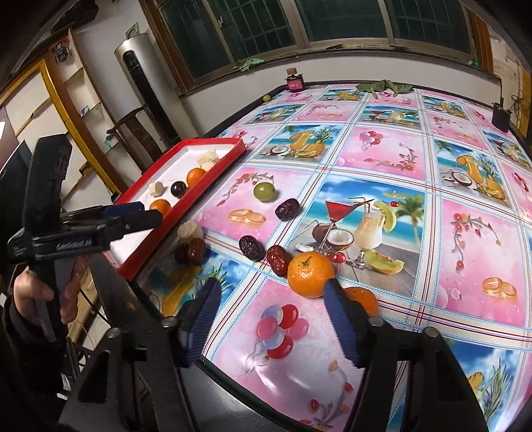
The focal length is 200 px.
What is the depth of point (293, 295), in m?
0.164
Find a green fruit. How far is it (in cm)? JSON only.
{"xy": [265, 191], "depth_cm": 23.8}
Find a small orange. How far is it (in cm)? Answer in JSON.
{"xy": [311, 269], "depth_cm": 14.1}
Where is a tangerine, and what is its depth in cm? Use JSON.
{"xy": [195, 174], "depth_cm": 29.0}
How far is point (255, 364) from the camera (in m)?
0.132
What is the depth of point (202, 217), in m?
0.270
